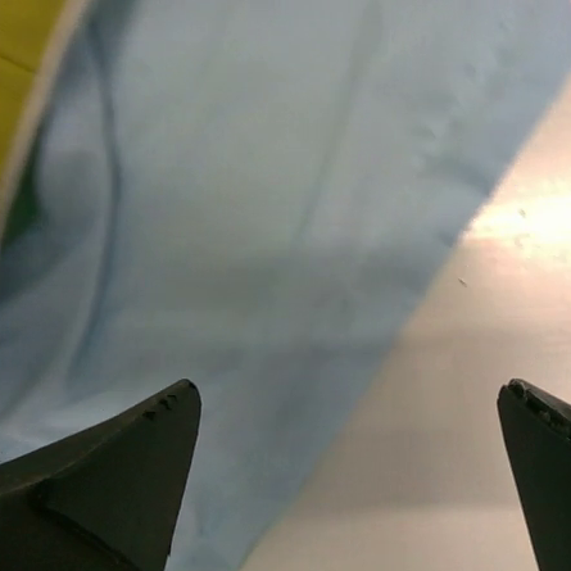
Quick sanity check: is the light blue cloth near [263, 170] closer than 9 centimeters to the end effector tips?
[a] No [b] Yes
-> [a]
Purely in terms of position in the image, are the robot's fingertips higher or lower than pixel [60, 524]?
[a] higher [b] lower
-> [a]
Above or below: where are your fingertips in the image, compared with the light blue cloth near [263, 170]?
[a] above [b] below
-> [b]
